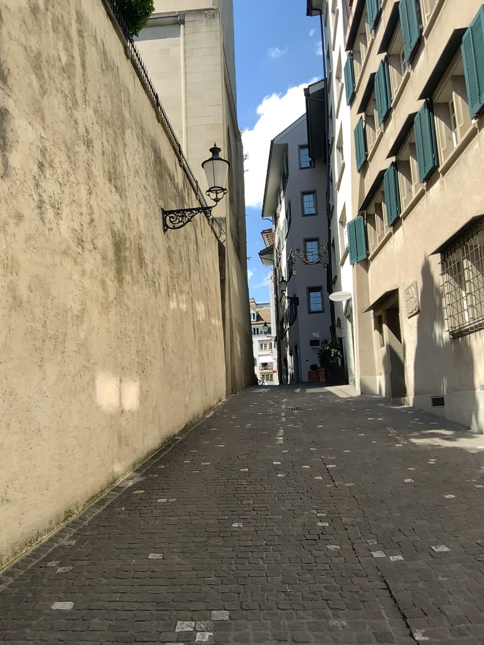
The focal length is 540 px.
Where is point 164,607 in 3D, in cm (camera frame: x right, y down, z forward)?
(-44, 161, 302)

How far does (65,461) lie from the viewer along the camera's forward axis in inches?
179

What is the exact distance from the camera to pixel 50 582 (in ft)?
11.0

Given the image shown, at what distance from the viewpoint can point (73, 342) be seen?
4887mm

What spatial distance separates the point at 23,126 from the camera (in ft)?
13.9

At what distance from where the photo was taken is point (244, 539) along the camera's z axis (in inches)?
160

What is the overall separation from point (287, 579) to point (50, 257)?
314 cm

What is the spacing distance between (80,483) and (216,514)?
4.11 ft

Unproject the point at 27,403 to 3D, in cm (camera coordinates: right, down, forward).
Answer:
(-161, 62, 402)

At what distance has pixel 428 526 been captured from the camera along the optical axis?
417cm

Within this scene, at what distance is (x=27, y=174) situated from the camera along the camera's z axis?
428 cm

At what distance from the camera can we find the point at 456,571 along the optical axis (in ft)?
11.0

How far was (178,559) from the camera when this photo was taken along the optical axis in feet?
12.2

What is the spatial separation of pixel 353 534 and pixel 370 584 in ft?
2.77

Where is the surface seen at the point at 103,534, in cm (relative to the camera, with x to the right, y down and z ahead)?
(-109, 166, 420)
